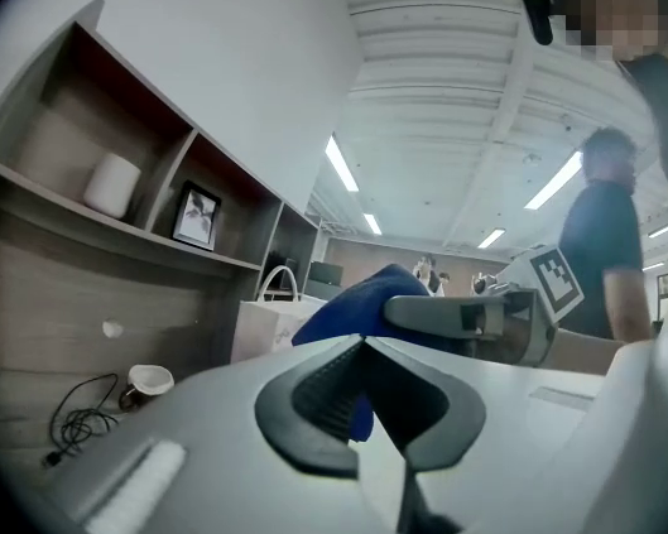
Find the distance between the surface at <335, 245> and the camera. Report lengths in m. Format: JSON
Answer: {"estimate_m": 5.76}
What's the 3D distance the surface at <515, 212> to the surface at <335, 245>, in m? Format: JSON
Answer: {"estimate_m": 4.66}
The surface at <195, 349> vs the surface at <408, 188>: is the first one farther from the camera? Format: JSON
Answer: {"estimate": false}
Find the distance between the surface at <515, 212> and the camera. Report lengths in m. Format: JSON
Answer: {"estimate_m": 2.49}
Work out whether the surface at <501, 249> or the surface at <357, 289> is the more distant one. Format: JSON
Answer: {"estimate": "surface at <501, 249>"}
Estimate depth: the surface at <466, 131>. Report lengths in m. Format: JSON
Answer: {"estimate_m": 1.53}
